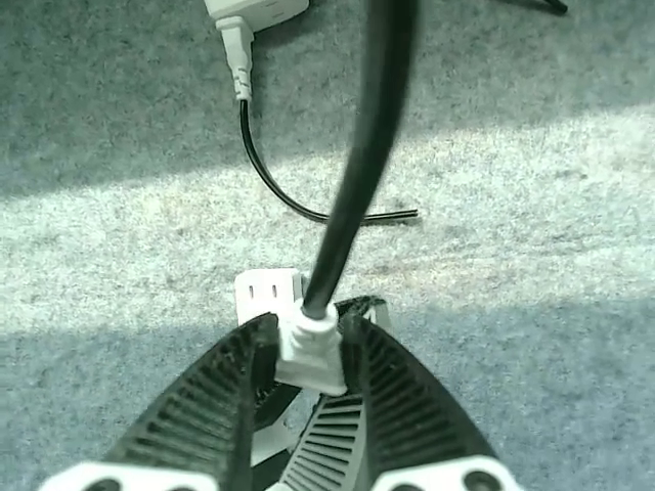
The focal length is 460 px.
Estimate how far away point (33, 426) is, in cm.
25.9
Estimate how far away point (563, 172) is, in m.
0.226
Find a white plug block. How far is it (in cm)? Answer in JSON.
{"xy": [262, 14], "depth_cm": 22.8}
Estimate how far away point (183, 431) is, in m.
0.085
